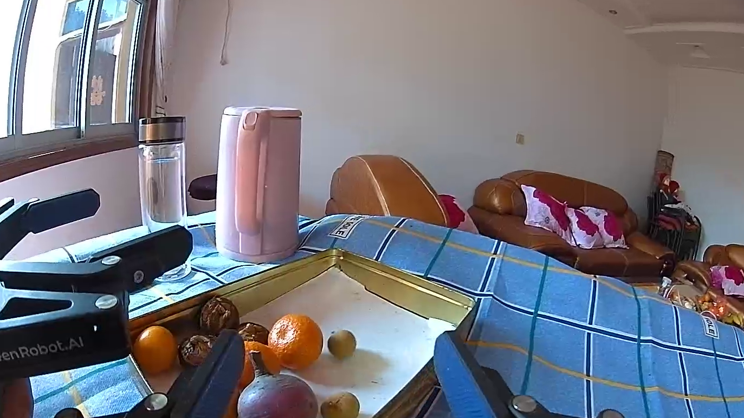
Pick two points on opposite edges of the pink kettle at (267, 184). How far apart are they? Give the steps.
Actual size ≈ 12.5 cm
Opposite edges: (217, 183), (299, 186)
Apparent size = √((299 − 217)² + (186 − 183)²) = 82 px
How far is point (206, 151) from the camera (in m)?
2.39
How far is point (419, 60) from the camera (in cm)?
225.9
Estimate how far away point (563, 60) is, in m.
2.26
